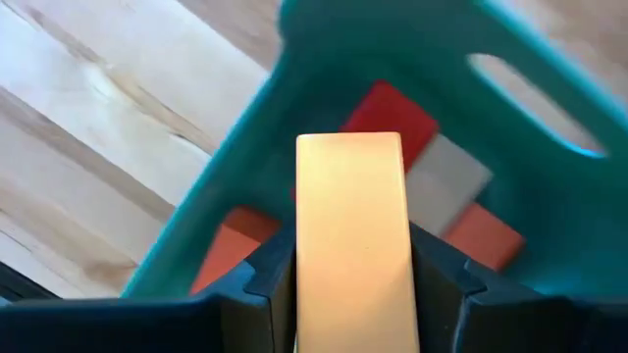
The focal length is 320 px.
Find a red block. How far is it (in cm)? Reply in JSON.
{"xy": [387, 112], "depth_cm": 13.4}
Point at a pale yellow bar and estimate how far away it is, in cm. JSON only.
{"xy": [356, 313], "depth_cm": 7.6}
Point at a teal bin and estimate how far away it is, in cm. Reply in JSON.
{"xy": [358, 42], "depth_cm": 14.2}
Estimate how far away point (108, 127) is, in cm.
16.6
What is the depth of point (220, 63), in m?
0.155
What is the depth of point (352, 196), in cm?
8.5
